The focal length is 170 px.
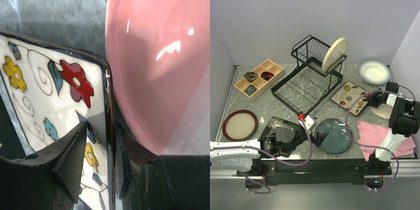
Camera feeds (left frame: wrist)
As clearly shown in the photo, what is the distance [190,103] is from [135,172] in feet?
0.233

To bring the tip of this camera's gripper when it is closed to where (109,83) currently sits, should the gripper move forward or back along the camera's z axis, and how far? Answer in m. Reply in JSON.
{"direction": "back", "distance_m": 0.036}

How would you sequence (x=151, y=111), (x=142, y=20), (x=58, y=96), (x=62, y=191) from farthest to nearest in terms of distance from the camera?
(x=58, y=96) → (x=151, y=111) → (x=142, y=20) → (x=62, y=191)

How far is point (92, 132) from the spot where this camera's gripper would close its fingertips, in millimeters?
9

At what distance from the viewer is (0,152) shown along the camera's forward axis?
0.990 feet

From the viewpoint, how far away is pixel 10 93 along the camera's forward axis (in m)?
0.255

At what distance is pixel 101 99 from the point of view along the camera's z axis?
0.123 metres

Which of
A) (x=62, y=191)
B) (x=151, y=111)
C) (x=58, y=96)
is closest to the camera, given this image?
(x=62, y=191)

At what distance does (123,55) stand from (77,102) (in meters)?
0.059

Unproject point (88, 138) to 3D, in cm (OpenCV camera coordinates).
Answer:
(-1.5, 3.1, 15.8)

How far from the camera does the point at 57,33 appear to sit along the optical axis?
0.499 ft

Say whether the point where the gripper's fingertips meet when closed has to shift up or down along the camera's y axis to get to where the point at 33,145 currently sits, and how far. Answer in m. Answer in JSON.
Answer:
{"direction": "down", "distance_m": 0.052}

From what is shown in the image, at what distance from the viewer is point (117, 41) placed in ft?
0.345

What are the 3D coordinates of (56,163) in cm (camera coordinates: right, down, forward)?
(-1.9, 2.3, 6.6)

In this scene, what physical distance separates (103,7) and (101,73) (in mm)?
44

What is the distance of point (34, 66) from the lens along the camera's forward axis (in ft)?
0.555

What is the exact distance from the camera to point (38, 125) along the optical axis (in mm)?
241

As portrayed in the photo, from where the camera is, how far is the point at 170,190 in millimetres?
30

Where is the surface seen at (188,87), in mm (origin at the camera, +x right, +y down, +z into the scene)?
(46, -10, 96)

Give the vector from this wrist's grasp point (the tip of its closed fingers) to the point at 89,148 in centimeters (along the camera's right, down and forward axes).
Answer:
(-1.0, 2.4, 1.5)

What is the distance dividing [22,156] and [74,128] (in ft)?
0.886

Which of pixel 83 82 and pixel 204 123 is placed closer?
pixel 204 123

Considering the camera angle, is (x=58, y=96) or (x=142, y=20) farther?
(x=58, y=96)

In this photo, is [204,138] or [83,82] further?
[83,82]

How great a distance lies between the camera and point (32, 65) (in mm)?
170

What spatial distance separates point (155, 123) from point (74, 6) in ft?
0.341
